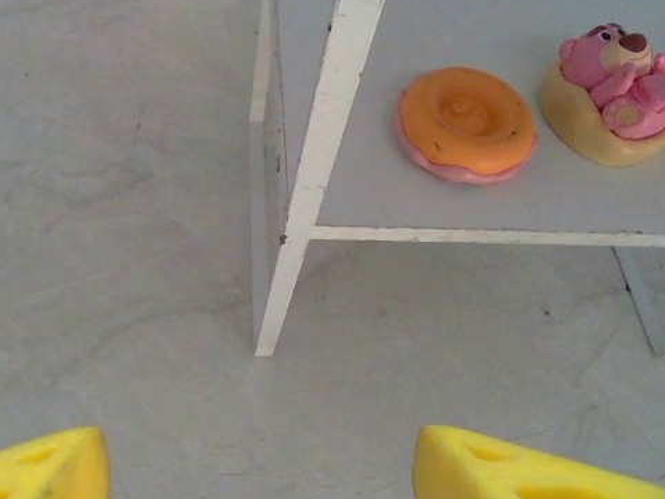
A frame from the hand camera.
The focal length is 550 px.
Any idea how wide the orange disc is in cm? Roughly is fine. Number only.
6
